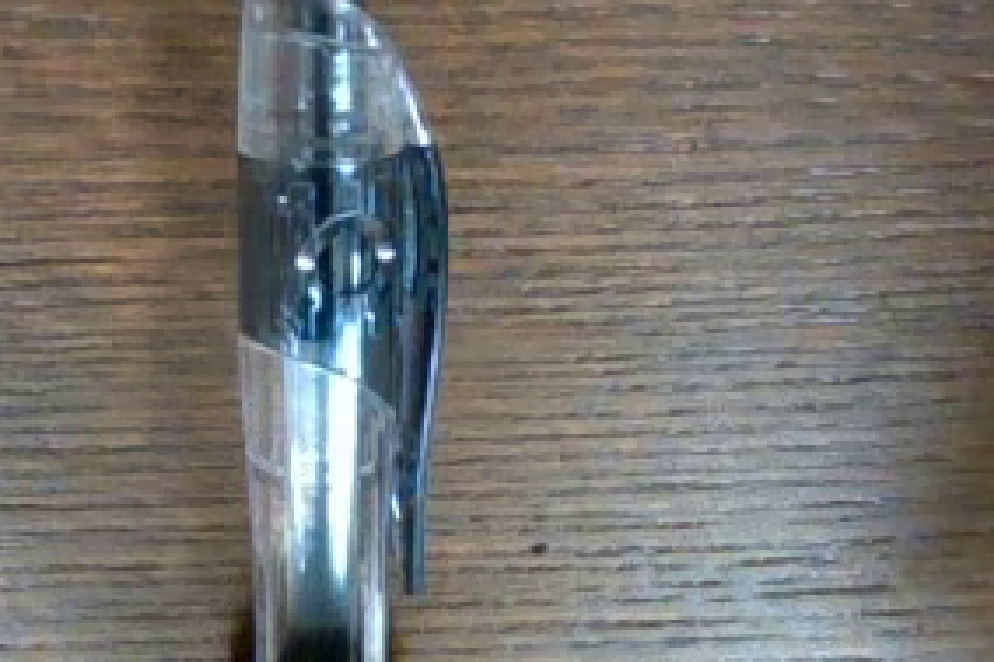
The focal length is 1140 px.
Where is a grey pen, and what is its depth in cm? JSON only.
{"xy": [341, 201], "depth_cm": 7.5}
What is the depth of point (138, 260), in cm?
8.4
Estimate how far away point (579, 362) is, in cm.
8.7
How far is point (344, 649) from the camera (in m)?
0.08
